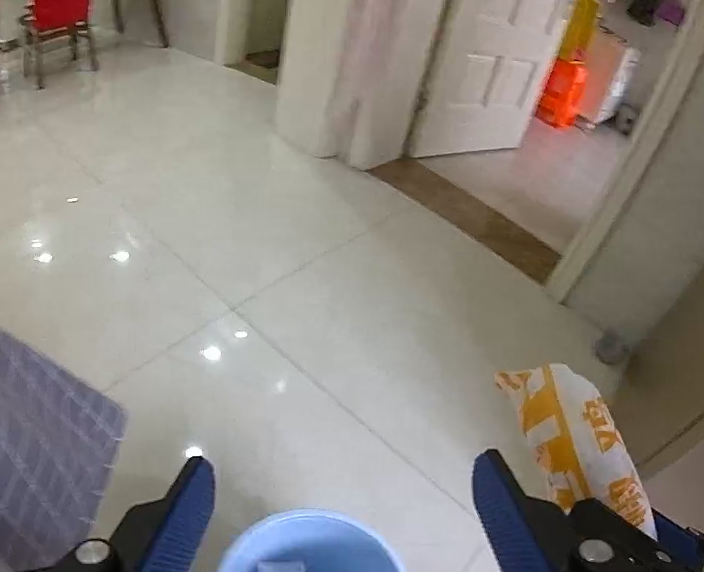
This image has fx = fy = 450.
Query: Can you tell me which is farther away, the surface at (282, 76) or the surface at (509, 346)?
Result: surface at (282, 76)
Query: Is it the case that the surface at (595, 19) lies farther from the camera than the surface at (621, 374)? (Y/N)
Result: Y
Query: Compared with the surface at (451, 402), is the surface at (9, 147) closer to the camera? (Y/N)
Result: N
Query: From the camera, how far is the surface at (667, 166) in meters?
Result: 0.98
